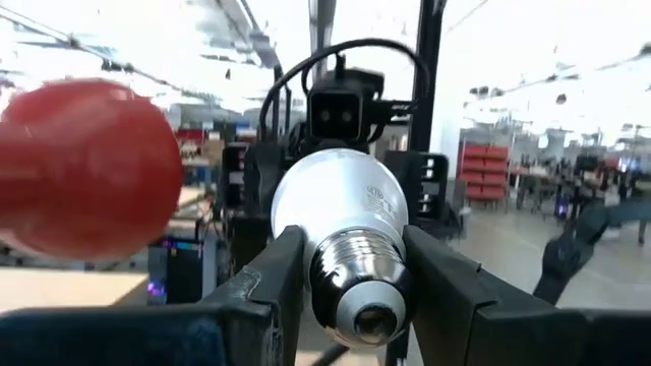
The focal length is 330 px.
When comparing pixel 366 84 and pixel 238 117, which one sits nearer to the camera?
pixel 366 84

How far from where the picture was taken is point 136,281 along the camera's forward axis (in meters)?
1.239

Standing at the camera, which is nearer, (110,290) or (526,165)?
(110,290)

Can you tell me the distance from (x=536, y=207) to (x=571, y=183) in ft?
1.964

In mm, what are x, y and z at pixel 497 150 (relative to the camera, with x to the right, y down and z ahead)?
(2660, -544, 5124)

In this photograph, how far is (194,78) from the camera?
518.2 centimetres

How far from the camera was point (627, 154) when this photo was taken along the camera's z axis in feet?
15.535

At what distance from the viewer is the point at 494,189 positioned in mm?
5199

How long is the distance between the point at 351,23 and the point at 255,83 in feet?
6.510

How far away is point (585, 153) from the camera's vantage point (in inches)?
192.19

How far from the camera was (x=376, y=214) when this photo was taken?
0.333 ft

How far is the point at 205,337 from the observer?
3.4 cm

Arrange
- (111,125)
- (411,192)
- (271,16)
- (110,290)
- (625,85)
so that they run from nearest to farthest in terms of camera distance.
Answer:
(111,125)
(411,192)
(110,290)
(271,16)
(625,85)

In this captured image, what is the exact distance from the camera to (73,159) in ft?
0.583

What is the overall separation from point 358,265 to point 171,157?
178 mm

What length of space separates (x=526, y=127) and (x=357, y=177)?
5837 millimetres

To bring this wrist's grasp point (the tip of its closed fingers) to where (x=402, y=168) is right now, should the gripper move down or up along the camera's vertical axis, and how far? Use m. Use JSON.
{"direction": "up", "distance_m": 0.032}

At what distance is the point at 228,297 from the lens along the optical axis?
6.2 cm

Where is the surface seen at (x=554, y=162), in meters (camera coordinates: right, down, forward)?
(3.485, -0.363, 5.010)

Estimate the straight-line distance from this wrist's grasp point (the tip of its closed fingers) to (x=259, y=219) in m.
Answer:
0.154

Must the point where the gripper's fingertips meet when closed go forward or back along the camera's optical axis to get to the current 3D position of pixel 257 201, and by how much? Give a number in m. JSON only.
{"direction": "forward", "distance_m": 0.142}

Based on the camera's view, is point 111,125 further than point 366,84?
No

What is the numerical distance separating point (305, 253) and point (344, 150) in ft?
0.151

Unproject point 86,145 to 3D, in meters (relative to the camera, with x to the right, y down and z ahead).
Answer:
(-0.134, -0.022, 0.182)

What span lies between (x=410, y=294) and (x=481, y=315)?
0.083 ft

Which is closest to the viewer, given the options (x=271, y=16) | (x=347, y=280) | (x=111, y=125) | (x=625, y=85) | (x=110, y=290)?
(x=347, y=280)

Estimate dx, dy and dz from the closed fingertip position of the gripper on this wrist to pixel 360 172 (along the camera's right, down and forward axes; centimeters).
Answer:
(0.1, -2.4, 0.4)
